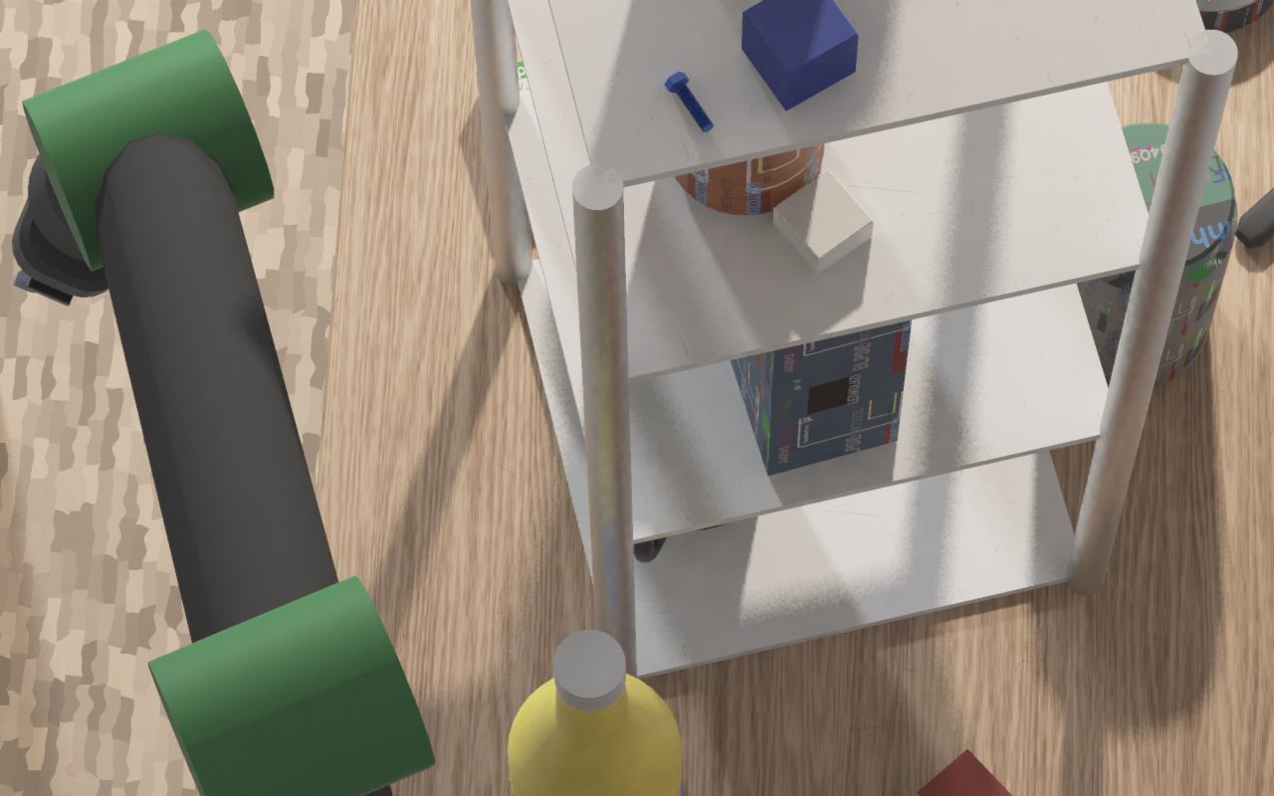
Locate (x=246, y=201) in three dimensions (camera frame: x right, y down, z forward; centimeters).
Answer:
(-16.0, -8.1, 181.5)

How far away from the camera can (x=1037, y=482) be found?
2.173 m

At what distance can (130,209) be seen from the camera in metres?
1.759

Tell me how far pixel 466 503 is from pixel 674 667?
134 millimetres

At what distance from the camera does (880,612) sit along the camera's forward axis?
2148 mm

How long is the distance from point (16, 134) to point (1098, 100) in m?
1.442

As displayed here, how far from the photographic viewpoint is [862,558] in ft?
7.082

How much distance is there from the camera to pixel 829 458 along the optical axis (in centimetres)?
197.7

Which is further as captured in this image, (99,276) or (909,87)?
(99,276)

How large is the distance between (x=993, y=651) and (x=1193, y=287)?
0.205m

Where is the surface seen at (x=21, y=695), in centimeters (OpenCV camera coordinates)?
(-41.4, 20.0, 297.4)

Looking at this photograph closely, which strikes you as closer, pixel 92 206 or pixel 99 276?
pixel 92 206

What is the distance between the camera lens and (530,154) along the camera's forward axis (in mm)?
2039

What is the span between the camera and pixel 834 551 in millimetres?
2160

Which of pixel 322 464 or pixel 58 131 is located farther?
pixel 322 464

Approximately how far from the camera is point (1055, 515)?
7.108ft

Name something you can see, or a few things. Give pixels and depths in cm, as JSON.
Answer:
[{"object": "block", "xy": [798, 47], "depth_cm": 160.9}]

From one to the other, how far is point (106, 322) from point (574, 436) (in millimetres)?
959
